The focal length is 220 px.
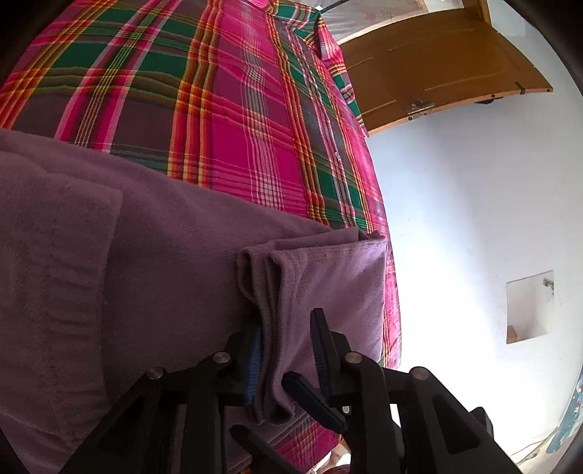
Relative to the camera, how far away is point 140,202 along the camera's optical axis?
0.080 meters

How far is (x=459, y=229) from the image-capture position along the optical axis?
3.417ft

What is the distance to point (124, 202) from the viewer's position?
2.89 inches

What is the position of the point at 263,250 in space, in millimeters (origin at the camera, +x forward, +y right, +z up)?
(127, -15, 3)

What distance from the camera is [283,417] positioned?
12.2 cm

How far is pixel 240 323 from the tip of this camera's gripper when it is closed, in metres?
0.029

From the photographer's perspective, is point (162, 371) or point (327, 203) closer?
point (162, 371)

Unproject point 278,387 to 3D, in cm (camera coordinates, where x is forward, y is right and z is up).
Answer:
(11.9, -0.6, -7.9)

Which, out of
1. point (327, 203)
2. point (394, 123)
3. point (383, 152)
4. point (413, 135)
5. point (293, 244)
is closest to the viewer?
point (293, 244)

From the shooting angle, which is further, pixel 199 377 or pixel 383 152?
pixel 383 152

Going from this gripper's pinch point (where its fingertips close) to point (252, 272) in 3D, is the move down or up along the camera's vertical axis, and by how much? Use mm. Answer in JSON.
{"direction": "up", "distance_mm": 26}

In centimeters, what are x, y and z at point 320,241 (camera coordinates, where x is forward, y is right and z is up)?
(16.3, 2.3, 1.1)

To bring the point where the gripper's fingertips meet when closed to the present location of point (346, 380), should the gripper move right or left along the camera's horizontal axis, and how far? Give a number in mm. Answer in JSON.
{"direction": "right", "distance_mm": 22}

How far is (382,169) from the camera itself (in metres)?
1.324

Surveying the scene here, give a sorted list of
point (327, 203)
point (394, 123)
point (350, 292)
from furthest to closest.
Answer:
point (394, 123), point (327, 203), point (350, 292)

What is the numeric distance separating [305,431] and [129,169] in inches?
8.84

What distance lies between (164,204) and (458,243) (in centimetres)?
143.8

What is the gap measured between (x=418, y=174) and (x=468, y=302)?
2.804 feet

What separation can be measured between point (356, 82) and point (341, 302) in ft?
5.189

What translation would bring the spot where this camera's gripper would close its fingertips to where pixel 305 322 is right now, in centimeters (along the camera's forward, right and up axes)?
(1.1, 1.1, -0.8)

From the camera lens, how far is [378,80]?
39.67 inches

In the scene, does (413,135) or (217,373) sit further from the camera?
(413,135)

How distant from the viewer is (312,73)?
31.4 centimetres

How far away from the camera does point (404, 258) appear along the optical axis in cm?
129.6

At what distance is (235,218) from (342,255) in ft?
0.290

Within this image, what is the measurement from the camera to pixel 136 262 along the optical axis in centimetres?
7.7

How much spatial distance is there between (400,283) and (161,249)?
1.474 m
